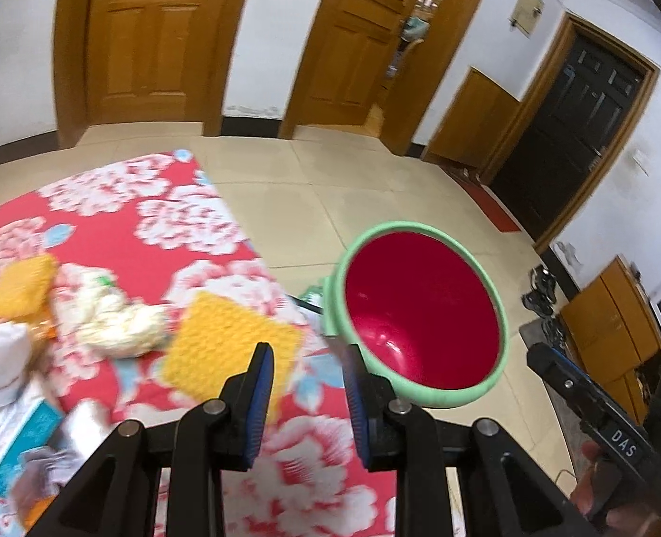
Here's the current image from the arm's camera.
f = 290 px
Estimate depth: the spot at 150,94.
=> 1243 millimeters
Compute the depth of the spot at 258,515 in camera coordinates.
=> 128 millimeters
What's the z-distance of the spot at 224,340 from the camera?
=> 186 millimeters
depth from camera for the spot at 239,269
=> 247 millimeters
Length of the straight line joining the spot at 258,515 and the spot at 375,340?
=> 453 millimeters
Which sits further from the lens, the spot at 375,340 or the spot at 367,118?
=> the spot at 367,118
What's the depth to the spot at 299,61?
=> 1272 millimeters
